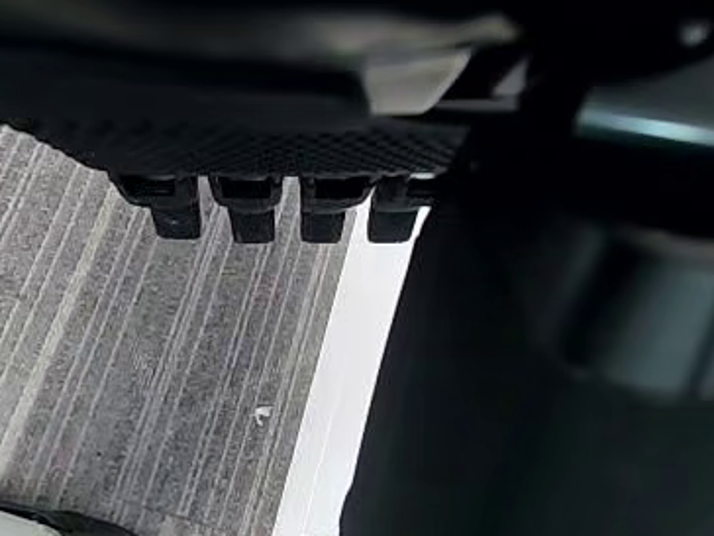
Prompt: Tell me the distance from the viewpoint to the spot at pixel (x=189, y=519). Roughly is fine.
Response: about 22 inches

Prompt: Tell me the distance from the viewpoint to the spot at pixel (x=191, y=322). Roughly is fine.
Response: about 25 inches

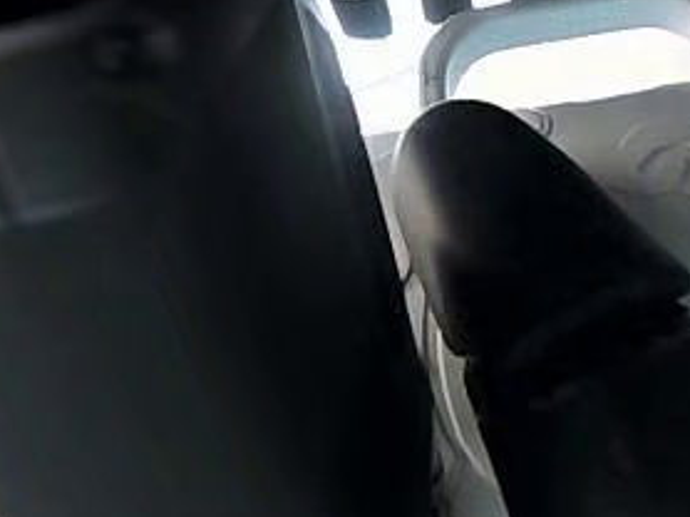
Prompt: Tell me the distance from the viewpoint to the spot at pixel (x=601, y=217). Roughly is fine.
Response: about 3 inches

Prompt: Tell me the distance from the viewpoint to the spot at pixel (x=112, y=393). Roughly is fine.
Response: about 2 inches

